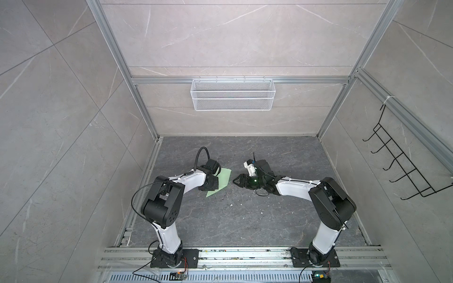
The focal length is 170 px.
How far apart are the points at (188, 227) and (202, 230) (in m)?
0.070
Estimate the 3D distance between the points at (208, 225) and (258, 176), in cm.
35.0
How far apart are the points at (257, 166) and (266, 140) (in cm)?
49.6
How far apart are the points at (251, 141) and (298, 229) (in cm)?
61.2
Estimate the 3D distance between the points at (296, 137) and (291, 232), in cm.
66.6
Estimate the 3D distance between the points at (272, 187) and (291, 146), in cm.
55.8
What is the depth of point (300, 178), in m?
1.018
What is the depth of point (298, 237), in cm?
81.0
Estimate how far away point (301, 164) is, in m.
1.080
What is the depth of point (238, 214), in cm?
87.8
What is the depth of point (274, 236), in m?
0.812
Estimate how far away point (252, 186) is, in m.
0.829
